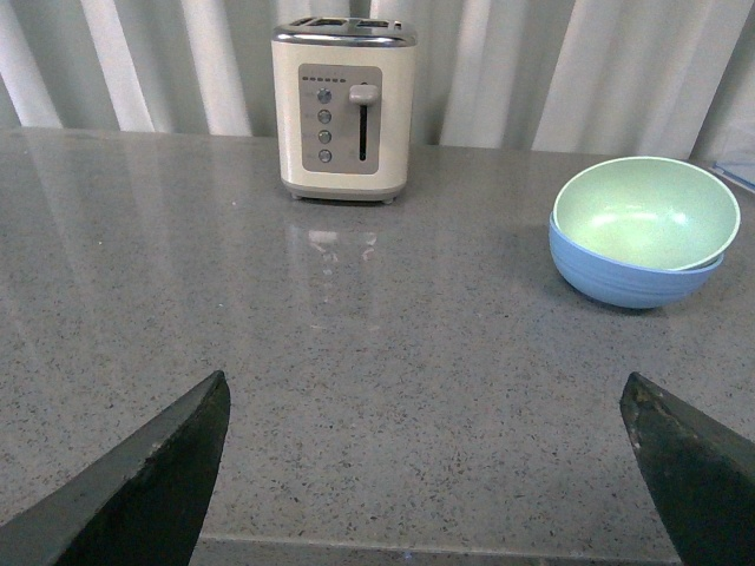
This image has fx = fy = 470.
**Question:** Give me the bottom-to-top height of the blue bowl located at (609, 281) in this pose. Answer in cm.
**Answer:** I'd say 5.2 cm.

